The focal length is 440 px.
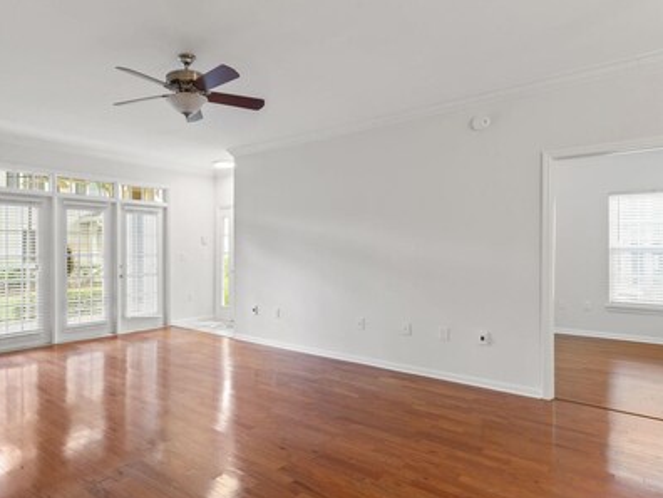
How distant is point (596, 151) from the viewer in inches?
156

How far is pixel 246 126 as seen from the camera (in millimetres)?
4968

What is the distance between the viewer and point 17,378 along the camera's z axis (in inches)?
152

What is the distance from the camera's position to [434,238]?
4.70m

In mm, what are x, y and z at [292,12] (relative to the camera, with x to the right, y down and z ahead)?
(-256, -1419, 2603)

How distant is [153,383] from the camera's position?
4.00 metres

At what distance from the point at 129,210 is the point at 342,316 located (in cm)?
363

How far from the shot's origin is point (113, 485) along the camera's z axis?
2248 millimetres

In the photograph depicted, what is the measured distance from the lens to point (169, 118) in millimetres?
4468

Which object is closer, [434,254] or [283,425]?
[283,425]

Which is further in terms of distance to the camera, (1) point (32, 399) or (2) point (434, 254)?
(2) point (434, 254)

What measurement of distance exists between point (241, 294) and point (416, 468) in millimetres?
3883

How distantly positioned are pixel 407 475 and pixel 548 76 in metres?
3.32

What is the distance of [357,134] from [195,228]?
3574mm

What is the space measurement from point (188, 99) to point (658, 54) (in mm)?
3461

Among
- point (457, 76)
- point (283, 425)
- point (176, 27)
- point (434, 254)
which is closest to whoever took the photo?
point (176, 27)

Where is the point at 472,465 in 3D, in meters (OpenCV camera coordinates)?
(0.82, 1.31, 2.86)

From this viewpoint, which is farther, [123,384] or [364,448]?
[123,384]

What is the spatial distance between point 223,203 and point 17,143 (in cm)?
342

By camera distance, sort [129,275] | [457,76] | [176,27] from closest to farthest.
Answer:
1. [176,27]
2. [457,76]
3. [129,275]

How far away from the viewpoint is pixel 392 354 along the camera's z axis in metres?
4.94

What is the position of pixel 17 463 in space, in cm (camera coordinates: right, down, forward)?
(-190, 131, 234)

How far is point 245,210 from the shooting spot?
6.05 metres
